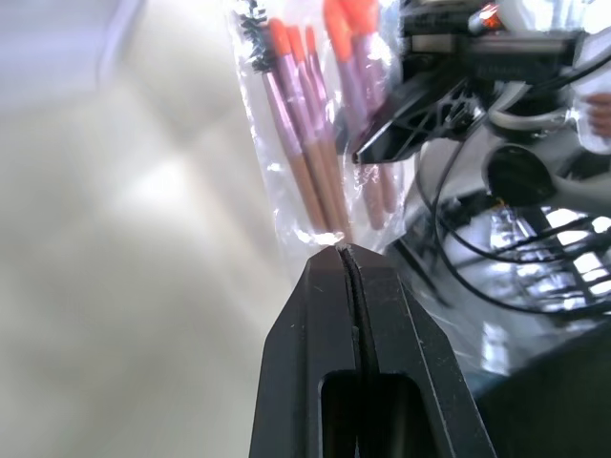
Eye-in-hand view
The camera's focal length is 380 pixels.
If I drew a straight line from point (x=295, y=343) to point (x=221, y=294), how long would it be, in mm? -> Close to 159 millimetres.
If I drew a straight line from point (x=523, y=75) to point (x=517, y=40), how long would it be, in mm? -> Close to 13 millimetres.
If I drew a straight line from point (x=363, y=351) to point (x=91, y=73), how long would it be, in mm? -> Close to 185 millimetres.
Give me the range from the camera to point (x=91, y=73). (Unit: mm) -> 176 millimetres or so.
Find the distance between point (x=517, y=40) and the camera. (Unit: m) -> I'd say 0.141 metres.
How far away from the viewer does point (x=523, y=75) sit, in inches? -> About 5.7 inches from the camera.
